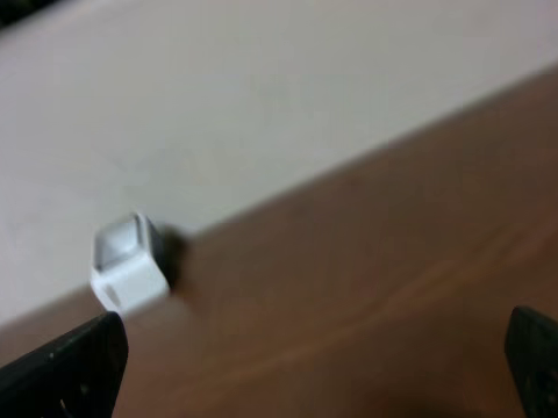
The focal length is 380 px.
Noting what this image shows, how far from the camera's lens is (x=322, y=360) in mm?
314

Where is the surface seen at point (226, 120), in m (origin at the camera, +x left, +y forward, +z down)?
(0.079, 0.582, -0.135)

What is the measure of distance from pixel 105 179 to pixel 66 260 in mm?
169

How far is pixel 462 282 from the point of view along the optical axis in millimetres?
311

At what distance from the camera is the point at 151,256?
0.52 meters

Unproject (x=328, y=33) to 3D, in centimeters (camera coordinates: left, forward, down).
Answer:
(-7.3, 54.2, -25.6)

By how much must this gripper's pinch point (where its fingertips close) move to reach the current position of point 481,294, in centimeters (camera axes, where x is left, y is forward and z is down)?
(-15.7, 19.7, 3.5)

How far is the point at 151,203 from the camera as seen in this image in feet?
2.07

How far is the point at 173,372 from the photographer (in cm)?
38.9

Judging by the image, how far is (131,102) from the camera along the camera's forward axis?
55.9 cm

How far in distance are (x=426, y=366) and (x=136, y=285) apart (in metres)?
0.38

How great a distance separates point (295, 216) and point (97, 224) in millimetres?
332

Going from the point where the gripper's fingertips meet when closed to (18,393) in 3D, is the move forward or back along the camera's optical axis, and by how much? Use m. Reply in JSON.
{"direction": "back", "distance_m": 0.027}

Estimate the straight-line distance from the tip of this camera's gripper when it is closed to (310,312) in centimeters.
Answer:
28.2

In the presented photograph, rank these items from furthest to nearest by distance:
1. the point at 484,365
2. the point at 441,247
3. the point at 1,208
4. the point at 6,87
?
the point at 1,208, the point at 6,87, the point at 441,247, the point at 484,365

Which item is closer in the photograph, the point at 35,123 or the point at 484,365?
the point at 484,365

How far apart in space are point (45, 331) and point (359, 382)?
1.738ft

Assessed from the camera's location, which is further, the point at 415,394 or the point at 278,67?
the point at 278,67

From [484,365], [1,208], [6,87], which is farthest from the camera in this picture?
[1,208]

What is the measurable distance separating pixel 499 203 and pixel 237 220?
1.285 ft

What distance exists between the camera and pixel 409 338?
0.953 ft

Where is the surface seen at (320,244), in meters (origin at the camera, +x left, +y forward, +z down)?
(-0.051, 0.459, 0.043)

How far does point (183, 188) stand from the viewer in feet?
2.05

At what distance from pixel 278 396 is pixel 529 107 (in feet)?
1.66

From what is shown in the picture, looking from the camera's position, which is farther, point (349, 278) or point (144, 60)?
point (144, 60)

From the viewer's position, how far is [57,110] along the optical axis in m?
0.56

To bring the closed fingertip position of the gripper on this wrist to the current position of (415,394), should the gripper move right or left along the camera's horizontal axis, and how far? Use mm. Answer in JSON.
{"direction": "right", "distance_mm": 86}
